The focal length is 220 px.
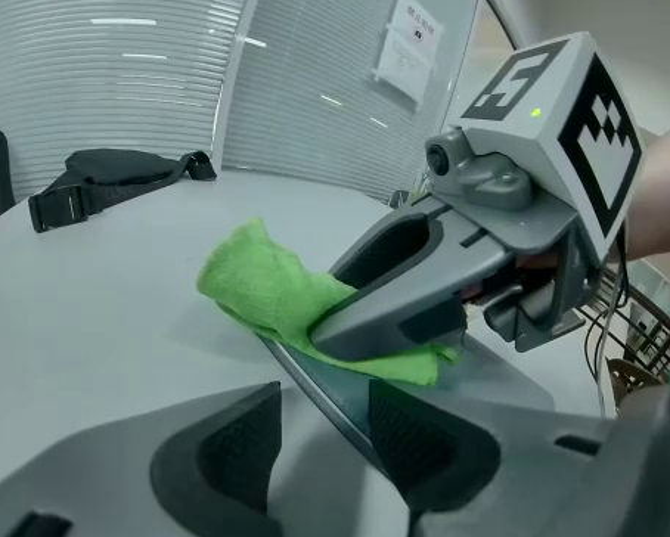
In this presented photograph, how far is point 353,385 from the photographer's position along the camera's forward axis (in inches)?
4.42

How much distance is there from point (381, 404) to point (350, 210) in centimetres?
53.1

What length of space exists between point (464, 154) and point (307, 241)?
221mm

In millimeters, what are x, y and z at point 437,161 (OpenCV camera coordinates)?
(65, -67, 127)

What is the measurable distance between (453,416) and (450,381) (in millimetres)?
89

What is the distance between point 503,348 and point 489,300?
14.8cm

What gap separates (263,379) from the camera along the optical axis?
11.3 centimetres

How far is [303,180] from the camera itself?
82.5 centimetres

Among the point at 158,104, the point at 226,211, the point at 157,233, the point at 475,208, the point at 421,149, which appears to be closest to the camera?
the point at 475,208

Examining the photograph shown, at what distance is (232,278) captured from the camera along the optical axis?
0.111m

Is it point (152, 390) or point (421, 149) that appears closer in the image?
point (152, 390)

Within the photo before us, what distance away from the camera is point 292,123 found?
716mm

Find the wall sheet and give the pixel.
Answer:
[412, 42]

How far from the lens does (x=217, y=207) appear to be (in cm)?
33.5

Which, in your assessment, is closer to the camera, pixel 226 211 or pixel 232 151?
pixel 226 211

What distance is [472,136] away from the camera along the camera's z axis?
0.362ft

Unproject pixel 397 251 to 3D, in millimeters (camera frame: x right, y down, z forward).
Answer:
(44, -12, 152)

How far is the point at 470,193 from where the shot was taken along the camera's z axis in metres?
0.113
